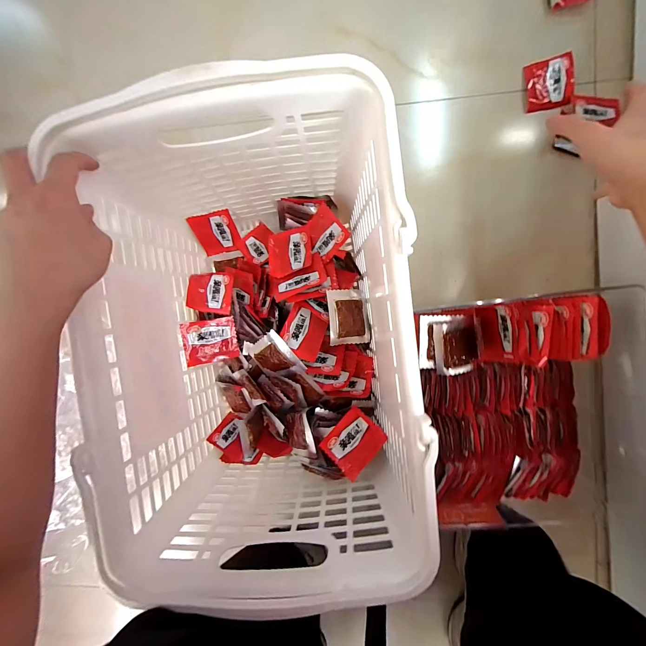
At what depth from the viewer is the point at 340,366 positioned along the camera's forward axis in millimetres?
387

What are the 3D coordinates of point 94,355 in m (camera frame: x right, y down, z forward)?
(-0.215, 0.031, 0.275)

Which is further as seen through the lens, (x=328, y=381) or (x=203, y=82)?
(x=328, y=381)

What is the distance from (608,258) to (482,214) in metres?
0.178

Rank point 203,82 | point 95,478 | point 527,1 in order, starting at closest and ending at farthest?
point 203,82
point 95,478
point 527,1

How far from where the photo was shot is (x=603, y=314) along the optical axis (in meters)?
0.325

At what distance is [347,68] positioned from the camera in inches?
8.56

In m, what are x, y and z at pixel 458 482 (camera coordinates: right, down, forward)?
(0.189, 0.223, 0.407)

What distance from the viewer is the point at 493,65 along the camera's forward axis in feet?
1.433

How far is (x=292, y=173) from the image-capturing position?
344mm

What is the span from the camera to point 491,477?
0.397m

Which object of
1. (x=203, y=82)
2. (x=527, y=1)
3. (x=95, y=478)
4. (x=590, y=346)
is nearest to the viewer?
(x=203, y=82)

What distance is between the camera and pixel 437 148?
0.422 metres

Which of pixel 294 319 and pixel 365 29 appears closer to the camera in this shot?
pixel 294 319

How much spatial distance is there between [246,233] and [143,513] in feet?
1.268

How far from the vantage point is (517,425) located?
397mm

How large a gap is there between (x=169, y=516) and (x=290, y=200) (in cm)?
41.5

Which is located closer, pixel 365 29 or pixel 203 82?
pixel 203 82

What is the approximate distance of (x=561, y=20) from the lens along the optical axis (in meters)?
0.412

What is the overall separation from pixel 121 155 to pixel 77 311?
15.2cm

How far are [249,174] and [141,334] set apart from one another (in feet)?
0.732

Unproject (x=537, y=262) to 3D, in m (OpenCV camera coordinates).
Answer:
(0.319, -0.090, 0.436)

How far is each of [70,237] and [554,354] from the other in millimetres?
494
